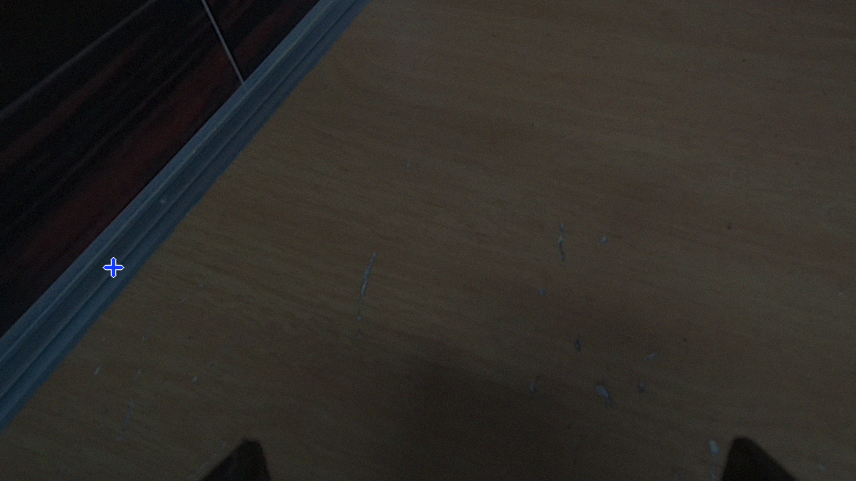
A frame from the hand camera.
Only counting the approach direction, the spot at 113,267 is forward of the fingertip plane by 6.2 in.
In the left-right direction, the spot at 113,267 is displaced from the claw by 7.9 in left.
